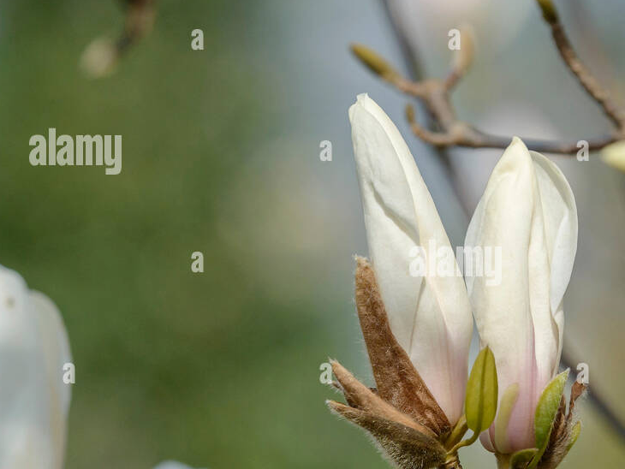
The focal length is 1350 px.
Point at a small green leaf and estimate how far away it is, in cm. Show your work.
Location: (481, 392)
Edge pixels: (477, 433), (487, 346)
Apparent size = √((487 − 477)² + (433 − 346)²) = 88 px
Physical size ≈ 1.7 cm
Depth = focal length × physical size ÷ apparent size = 1350 × 1.7 ÷ 88 = 26.1 cm
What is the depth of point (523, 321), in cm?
26.6
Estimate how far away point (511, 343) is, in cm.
26.5
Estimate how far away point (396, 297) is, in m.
0.266
